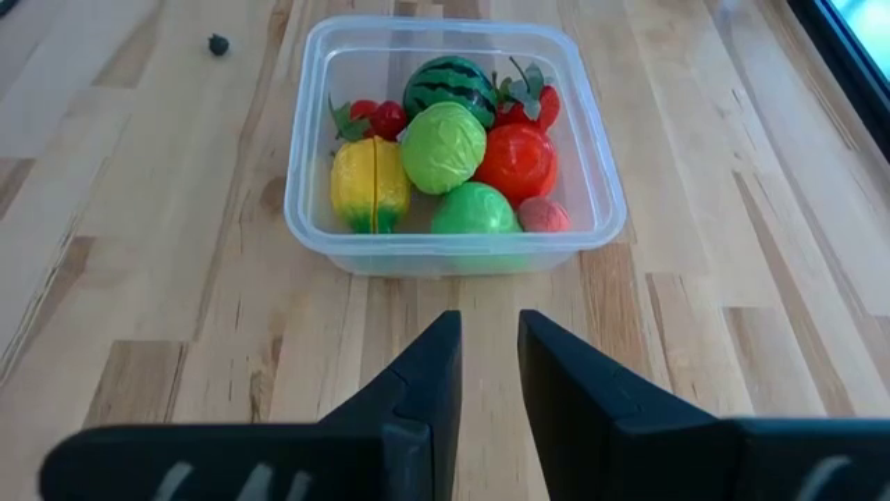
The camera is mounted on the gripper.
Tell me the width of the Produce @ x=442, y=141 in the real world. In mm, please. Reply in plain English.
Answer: The width across the Produce @ x=442, y=141 works out to 48 millimeters.
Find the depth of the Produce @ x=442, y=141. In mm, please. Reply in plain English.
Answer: Measured from the camera, the Produce @ x=442, y=141 is 244 millimeters away.
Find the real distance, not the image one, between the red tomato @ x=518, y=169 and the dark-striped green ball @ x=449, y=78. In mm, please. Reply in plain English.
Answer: The distance separating the red tomato @ x=518, y=169 and the dark-striped green ball @ x=449, y=78 is roughly 70 millimeters.
